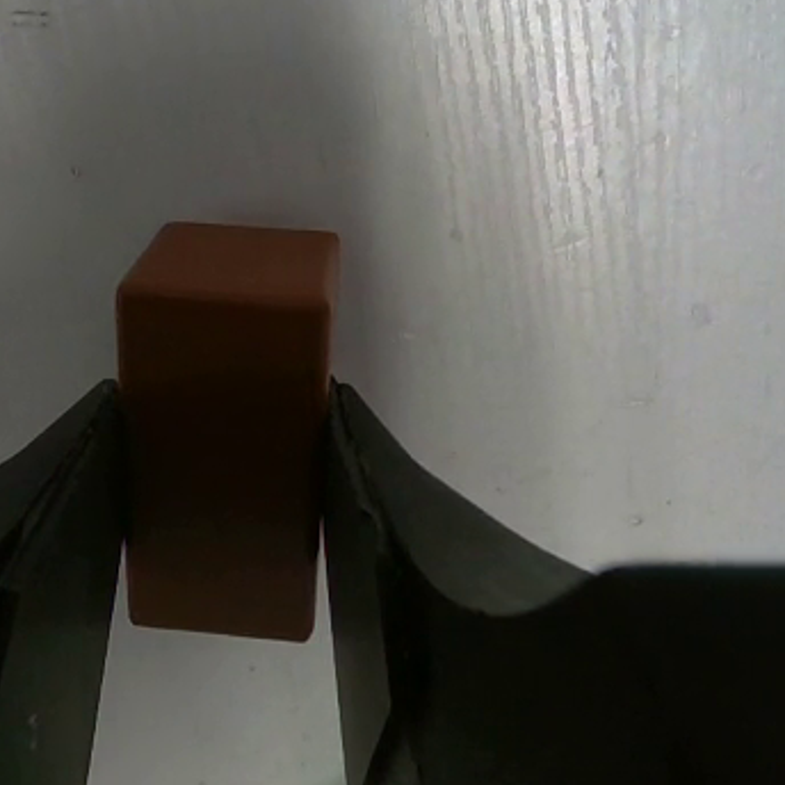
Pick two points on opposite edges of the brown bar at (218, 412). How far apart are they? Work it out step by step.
Actual size: about 6.4 cm
Opposite edges: (203, 630), (231, 227)
Size in pixels = sqrt((231 - 203)^2 + (630 - 227)^2) = 404 px
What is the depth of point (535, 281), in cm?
15.1
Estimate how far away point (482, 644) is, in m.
0.044
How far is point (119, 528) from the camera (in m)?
0.130
